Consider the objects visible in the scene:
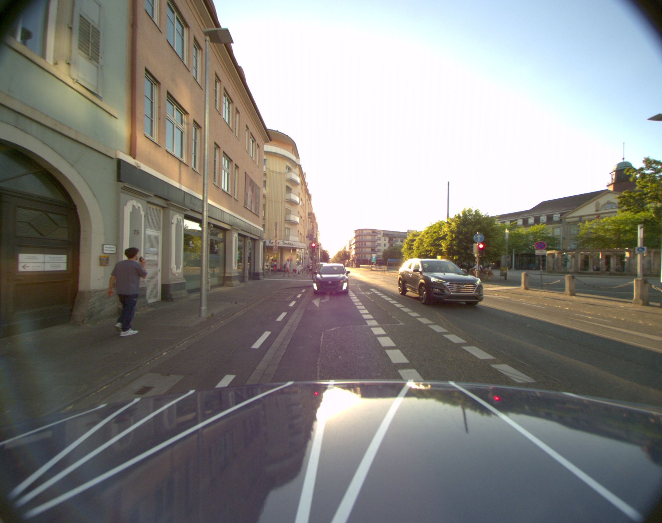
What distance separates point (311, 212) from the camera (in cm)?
5514

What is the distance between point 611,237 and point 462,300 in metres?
60.0

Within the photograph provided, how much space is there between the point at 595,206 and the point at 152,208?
108156 mm

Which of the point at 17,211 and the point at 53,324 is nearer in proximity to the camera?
the point at 17,211

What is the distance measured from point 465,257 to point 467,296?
1848cm

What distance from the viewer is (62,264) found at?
4796mm

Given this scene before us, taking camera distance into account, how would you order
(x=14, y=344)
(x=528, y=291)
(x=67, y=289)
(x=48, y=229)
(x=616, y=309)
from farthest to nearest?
1. (x=528, y=291)
2. (x=616, y=309)
3. (x=67, y=289)
4. (x=48, y=229)
5. (x=14, y=344)

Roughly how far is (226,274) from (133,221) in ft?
21.5

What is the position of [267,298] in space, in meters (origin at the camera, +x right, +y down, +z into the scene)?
(-2.76, 1.48, 9.92)

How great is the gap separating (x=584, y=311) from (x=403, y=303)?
6.76m

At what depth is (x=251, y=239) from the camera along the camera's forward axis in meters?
16.1

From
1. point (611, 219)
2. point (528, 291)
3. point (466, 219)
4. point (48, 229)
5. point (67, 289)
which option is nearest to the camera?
point (48, 229)

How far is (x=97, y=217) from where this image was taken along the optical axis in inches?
205

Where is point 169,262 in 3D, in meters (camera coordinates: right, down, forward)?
(-5.27, -0.04, 7.52)

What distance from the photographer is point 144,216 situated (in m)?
6.76

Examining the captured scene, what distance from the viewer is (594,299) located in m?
11.0

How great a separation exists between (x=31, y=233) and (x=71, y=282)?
1409 millimetres

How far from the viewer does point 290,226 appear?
1415 inches

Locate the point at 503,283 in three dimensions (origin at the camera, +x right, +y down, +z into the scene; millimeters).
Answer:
(14502, 1636, 19652)

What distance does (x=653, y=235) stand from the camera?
462 inches

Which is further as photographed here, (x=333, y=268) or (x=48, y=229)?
(x=333, y=268)

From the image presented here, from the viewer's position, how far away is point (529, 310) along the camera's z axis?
8.58 m

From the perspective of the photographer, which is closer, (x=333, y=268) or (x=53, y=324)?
(x=53, y=324)
